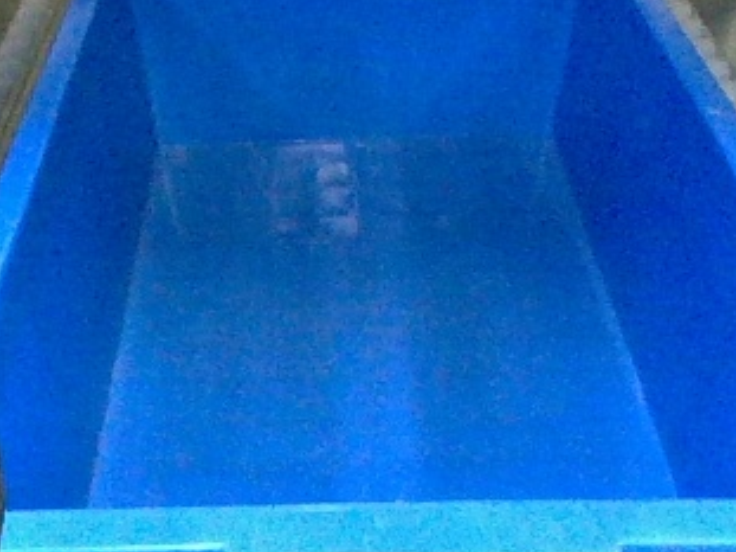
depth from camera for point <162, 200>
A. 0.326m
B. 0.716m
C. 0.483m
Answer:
B.
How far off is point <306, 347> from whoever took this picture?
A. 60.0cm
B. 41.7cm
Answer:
A.
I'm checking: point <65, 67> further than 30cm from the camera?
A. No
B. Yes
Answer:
B.
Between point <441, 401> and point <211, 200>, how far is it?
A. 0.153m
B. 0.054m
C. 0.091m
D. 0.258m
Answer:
D.
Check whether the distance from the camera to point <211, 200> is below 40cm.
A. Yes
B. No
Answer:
B.
